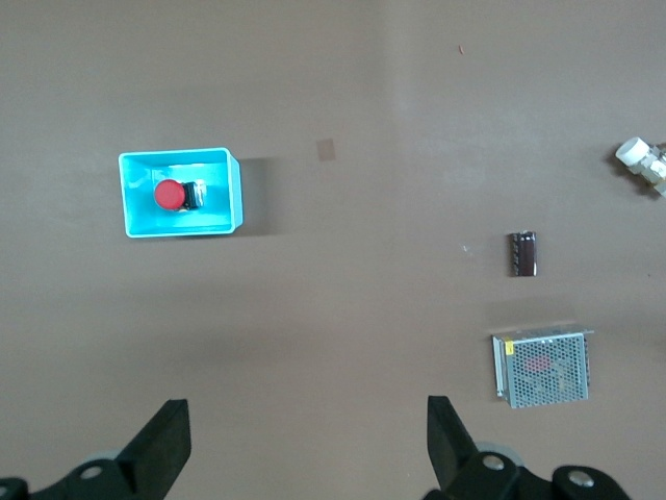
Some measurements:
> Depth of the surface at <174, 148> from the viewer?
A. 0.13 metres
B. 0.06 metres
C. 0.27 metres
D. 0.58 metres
D
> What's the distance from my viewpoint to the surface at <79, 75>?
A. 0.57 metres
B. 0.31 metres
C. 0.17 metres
A
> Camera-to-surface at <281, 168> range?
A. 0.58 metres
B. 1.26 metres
A
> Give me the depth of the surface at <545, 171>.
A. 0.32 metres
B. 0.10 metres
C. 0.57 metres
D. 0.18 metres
C
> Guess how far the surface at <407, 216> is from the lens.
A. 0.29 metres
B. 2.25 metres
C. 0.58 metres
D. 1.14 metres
C
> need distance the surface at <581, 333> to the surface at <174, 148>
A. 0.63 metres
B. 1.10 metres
A
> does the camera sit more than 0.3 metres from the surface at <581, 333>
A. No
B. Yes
B
